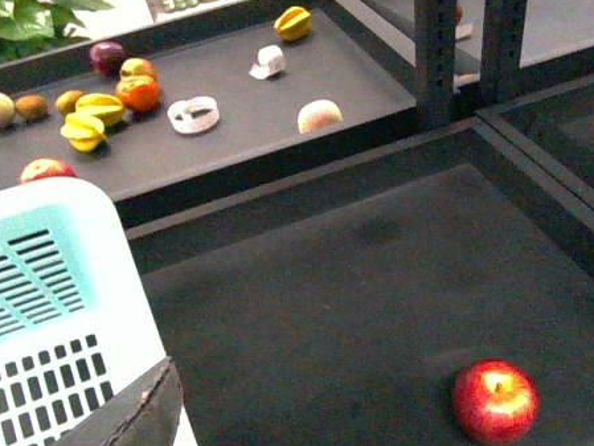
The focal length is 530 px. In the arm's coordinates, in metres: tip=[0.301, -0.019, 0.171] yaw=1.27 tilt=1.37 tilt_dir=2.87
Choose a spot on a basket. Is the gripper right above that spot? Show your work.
Basket: pixel (29, 307)
Where the gripper would land: below the image
Error right in the image ≈ -0.274 m
Error up in the image ≈ 0.208 m
Image right, in the arm's axes = (cos(yaw), sin(yaw)) = (cos(1.27), sin(1.27)) = (0.296, 0.955)
Image up, in the arm's axes = (-sin(yaw), cos(yaw)) = (-0.955, 0.296)
Move = error right × image right + error up × image up = -0.274 × (0.296, 0.955) + 0.208 × (-0.955, 0.296) = (-0.280, -0.200) m
Goal = tip + move = (0.301, -0.019) + (-0.280, -0.200) = (0.021, -0.219) m
Distance to move = √((-0.280)² + (-0.200)²) = 0.344 m
Lined up (within 0.02 m)? 0.344 ≥ 0.02, so no
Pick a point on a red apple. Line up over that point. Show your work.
Red apple: pixel (495, 401)
Where the gripper would land: below the image
Error right in the image ≈ 0.087 m
Error up in the image ≈ 0.213 m
Image right, in the arm's axes = (cos(yaw), sin(yaw)) = (cos(1.27), sin(1.27)) = (0.296, 0.955)
Image up, in the arm's axes = (-sin(yaw), cos(yaw)) = (-0.955, 0.296)
Move = error right × image right + error up × image up = 0.087 × (0.296, 0.955) + 0.213 × (-0.955, 0.296) = (-0.178, 0.146) m
Goal = tip + move = (0.301, -0.019) + (-0.178, 0.146) = (0.123, 0.127) m
Distance to move = √((-0.178)² + 0.146²) = 0.230 m
Lined up already (within 0.02 m)? 0.230 ≥ 0.02, so no
